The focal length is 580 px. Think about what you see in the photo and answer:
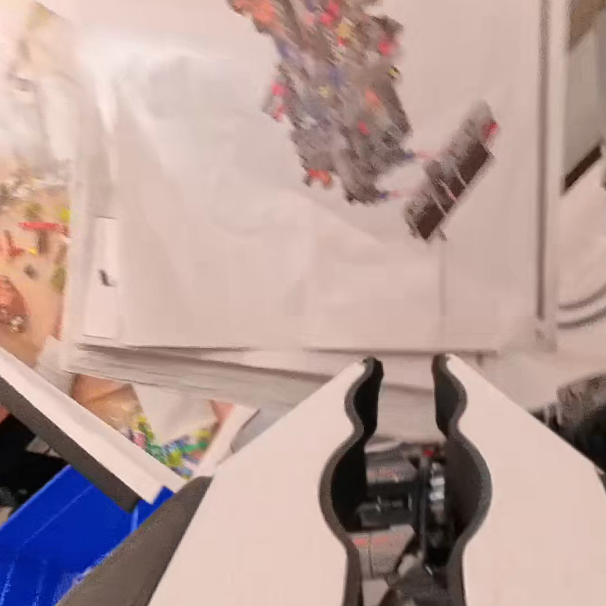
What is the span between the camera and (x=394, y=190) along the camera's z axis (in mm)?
234

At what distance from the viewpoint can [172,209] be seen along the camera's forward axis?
0.281m

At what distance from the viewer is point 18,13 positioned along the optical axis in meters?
0.327

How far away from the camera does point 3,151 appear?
0.330m

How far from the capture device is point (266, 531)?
0.081 m

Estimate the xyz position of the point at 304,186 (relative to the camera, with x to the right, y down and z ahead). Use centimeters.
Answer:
(0.4, -4.4, 25.3)

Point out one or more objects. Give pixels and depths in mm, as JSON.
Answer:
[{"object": "open instruction booklet", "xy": [316, 108], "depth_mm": 249}, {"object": "blue bin", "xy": [18, 591], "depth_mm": 514}]

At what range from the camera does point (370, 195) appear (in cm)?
23.9

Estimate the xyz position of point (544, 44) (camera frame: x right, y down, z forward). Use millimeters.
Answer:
(84, -85, 205)

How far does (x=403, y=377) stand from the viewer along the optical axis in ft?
0.774

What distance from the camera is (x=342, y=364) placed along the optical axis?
0.247 m
